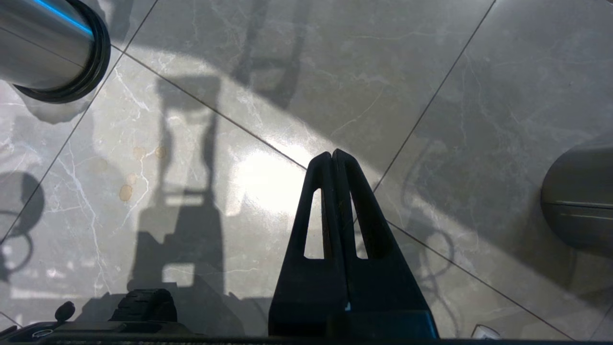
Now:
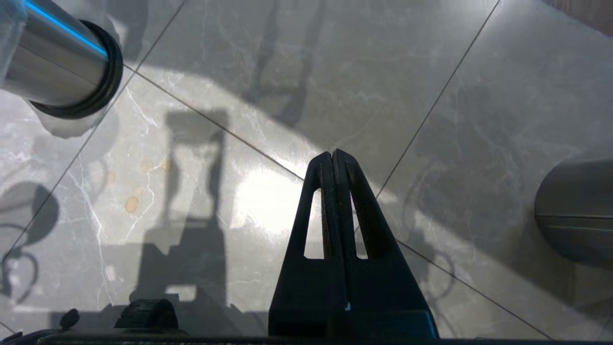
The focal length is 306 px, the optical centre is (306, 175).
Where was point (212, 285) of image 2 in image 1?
[210, 274]
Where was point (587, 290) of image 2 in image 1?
[590, 278]
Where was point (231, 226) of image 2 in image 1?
[228, 214]
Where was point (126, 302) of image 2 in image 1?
[124, 290]
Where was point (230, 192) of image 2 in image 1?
[226, 179]
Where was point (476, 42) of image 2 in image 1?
[486, 19]
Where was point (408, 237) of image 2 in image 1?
[408, 224]
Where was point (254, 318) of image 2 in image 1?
[254, 306]
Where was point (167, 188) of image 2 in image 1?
[161, 174]
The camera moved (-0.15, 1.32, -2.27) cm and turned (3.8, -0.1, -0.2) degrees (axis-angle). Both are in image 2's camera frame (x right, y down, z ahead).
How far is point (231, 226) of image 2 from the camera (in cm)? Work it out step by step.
In image 1: (228, 214)
Lens distortion: small
With the camera's turn undone = (228, 214) rotated by (-3.8, 0.1, 0.2) degrees = (228, 235)
Shift in y = 235 − 226 = 9 px, too small to triangulate
Depth by eye ≈ 63.9 cm
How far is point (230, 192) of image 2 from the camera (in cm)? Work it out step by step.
In image 1: (226, 179)
Lens distortion: small
With the camera's turn undone = (226, 179) rotated by (-3.8, 0.1, 0.2) degrees = (226, 199)
Shift in y = 199 − 192 = 7 px, too small to triangulate
Depth by eye ≈ 64.6 cm
